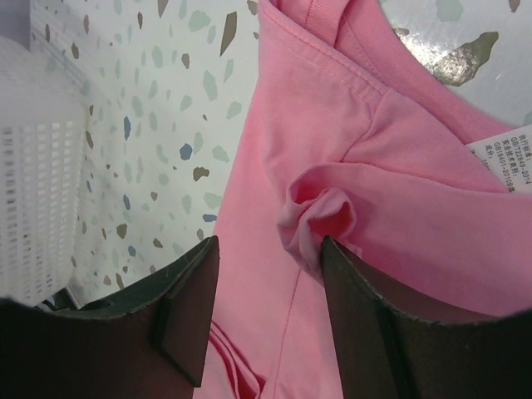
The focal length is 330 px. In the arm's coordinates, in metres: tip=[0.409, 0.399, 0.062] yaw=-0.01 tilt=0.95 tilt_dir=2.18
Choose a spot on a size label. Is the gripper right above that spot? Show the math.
Size label: at (504, 153)
Going straight down, the gripper lands at: (294, 235)
Error right in the picture ≈ 0.083 m
Error up in the picture ≈ 0.041 m
Picture right, in the arm's axes = (cos(yaw), sin(yaw)) = (cos(-0.01), sin(-0.01)) = (1.000, -0.010)
Picture up, in the arm's axes = (-sin(yaw), cos(yaw)) = (0.010, 1.000)
Move = error right × picture right + error up × picture up = 0.083 × (1.000, -0.010) + 0.041 × (0.010, 1.000) = (0.083, 0.040) m
Goal = tip + move = (0.409, 0.399) + (0.083, 0.040) = (0.492, 0.439) m
Length of the move = √(0.083² + 0.040²) = 0.092 m
Lined up (within 0.02 m)? 0.092 ≥ 0.02, so no
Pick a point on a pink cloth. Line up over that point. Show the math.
Pink cloth: at (353, 155)
Going straight down, the gripper lands at: (294, 235)
Error right in the picture ≈ 0.025 m
Error up in the picture ≈ 0.039 m
Picture right, in the arm's axes = (cos(yaw), sin(yaw)) = (cos(-0.01), sin(-0.01)) = (1.000, -0.010)
Picture up, in the arm's axes = (-sin(yaw), cos(yaw)) = (0.010, 1.000)
Move = error right × picture right + error up × picture up = 0.025 × (1.000, -0.010) + 0.039 × (0.010, 1.000) = (0.025, 0.039) m
Goal = tip + move = (0.409, 0.399) + (0.025, 0.039) = (0.434, 0.438) m
Length of the move = √(0.025² + 0.039²) = 0.046 m
Lined up before moving (within 0.02 m)? 0.046 ≥ 0.02, so no
